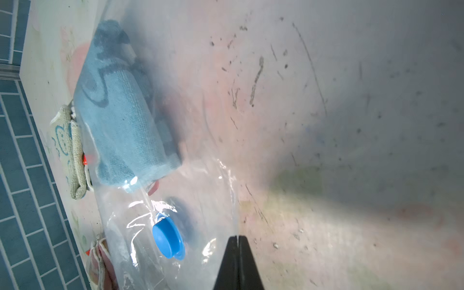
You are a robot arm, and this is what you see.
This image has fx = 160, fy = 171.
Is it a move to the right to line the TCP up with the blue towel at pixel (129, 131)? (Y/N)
N
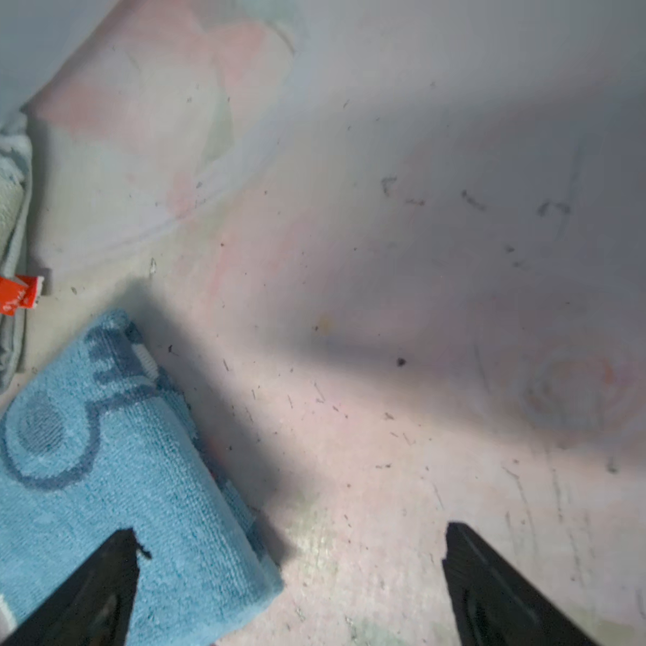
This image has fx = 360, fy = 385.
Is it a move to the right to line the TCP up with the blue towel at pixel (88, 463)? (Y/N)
N
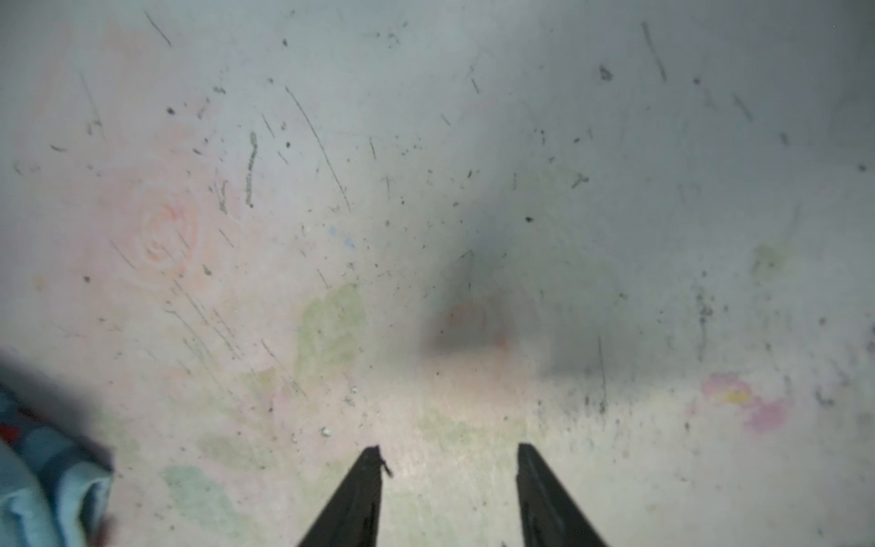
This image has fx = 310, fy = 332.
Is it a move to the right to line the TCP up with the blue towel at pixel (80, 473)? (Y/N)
N
